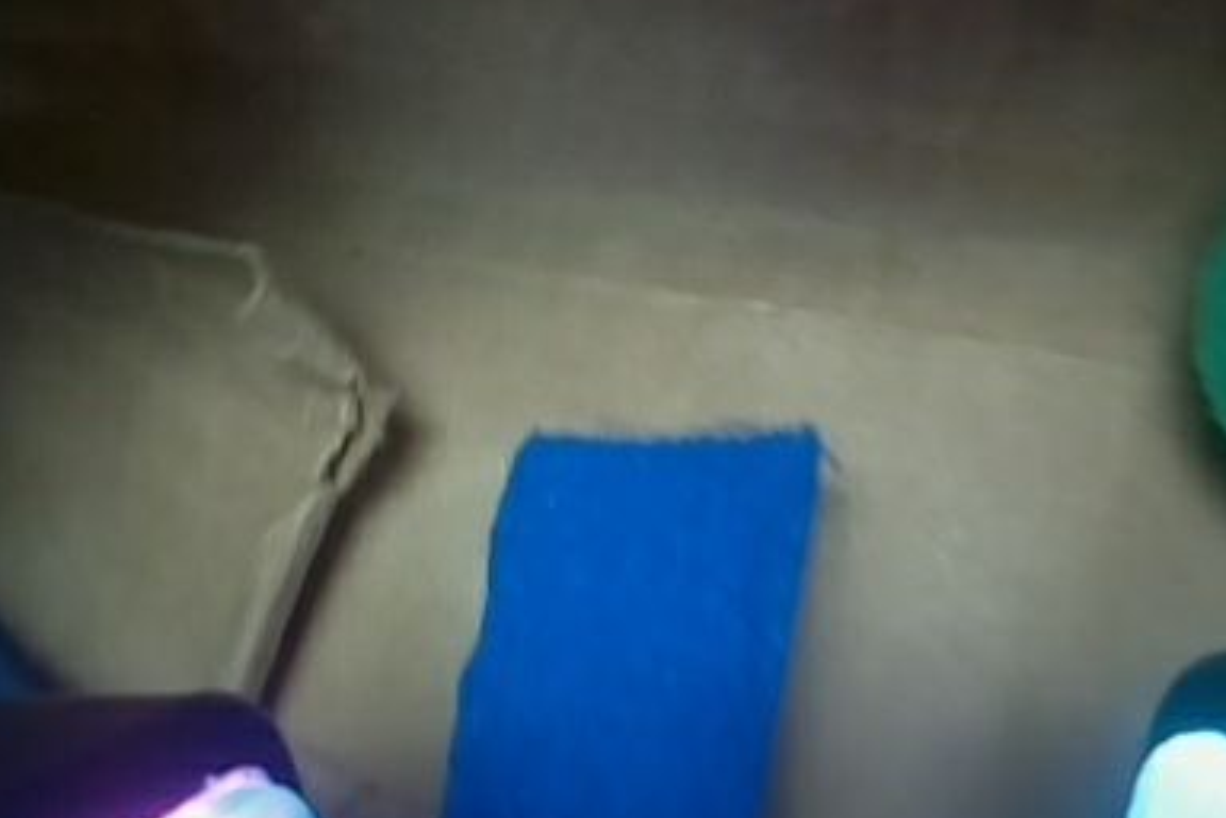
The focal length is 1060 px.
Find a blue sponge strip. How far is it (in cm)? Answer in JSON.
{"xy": [646, 570], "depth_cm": 9.5}
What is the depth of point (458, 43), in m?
0.115
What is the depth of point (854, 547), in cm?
11.3
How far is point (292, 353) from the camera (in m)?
0.117
